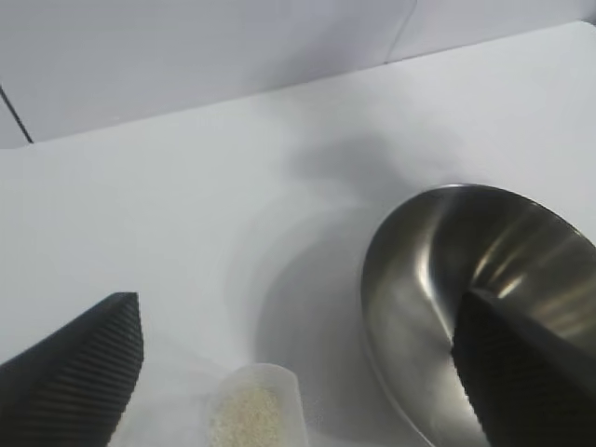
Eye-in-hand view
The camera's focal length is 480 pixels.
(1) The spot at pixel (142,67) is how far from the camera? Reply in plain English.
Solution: Looks like 44.3cm.
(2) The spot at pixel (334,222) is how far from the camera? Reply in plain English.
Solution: Looks like 48.0cm.
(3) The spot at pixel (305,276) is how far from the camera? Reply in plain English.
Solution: Looks like 44.4cm.
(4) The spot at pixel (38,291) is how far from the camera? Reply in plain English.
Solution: Looks like 38.5cm.
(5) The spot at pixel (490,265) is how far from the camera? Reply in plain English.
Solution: Looks like 42.5cm.
